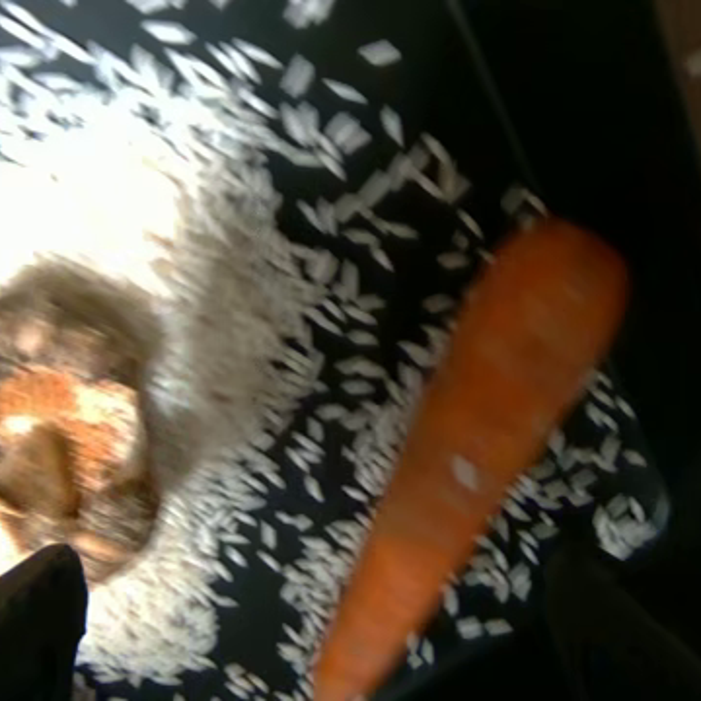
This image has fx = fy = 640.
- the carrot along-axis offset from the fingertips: 3.9 centimeters.
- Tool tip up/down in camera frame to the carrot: Up.
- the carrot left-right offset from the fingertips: Right by 4.3 centimeters.
